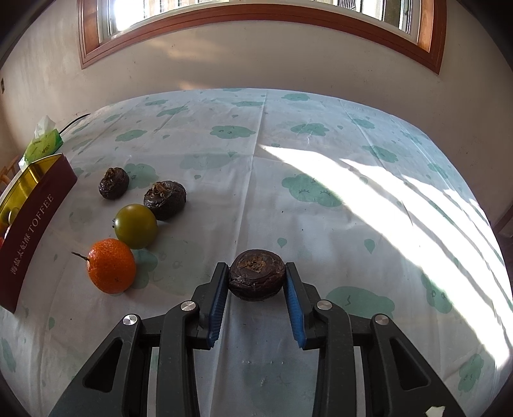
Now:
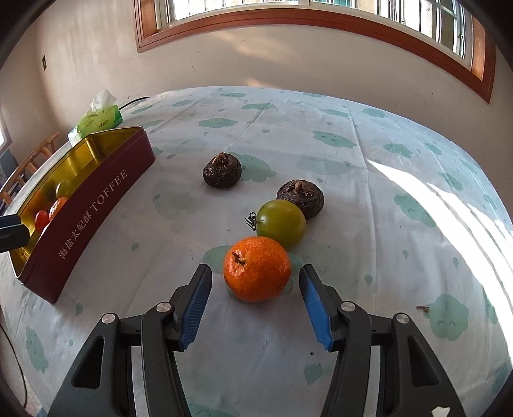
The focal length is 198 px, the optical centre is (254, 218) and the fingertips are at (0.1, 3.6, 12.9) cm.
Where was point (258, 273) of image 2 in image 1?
[96, 268]
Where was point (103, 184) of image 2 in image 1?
[35, 209]
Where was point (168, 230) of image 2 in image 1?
[74, 240]
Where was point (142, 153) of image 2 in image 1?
[64, 177]
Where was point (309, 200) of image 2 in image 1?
[161, 200]
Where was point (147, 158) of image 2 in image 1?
[69, 180]
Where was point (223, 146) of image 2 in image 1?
[125, 158]
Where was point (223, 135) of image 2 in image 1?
[129, 148]
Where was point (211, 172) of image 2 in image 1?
[102, 187]
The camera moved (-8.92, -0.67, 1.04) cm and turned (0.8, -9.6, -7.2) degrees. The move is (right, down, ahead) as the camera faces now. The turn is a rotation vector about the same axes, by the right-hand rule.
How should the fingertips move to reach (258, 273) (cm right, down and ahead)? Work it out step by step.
Same point in image 1: (96, 268)
Lens distortion: too large to triangulate
Depth by eye ≈ 9.9 cm
Right of the camera = (x - centre x) * depth / focal length = (258 - 254) * 9.9 / 198 = 0.2 cm
Down from the camera = (y - centre y) * depth / focal length = (273 - 218) * 9.9 / 198 = 2.8 cm
Offset = (right, down, depth) - fingertips = (0.2, 2.8, 9.9) - (0.1, 3.6, 12.9) = (0.1, -0.8, -3.0) cm
Between the fingers? maybe
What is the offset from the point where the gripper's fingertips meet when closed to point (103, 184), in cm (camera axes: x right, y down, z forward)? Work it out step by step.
Same point in image 1: (35, 209)
Lens distortion: too large to triangulate
Depth by eye ≈ 16.1 cm
Right of the camera ≈ -15.9 cm
Down from the camera ≈ -3.5 cm
Offset = (right, down, depth) - fingertips = (-15.9, -3.5, 16.1) - (0.1, 3.6, 12.9) = (-16.0, -7.1, 3.2) cm
Between the fingers? no
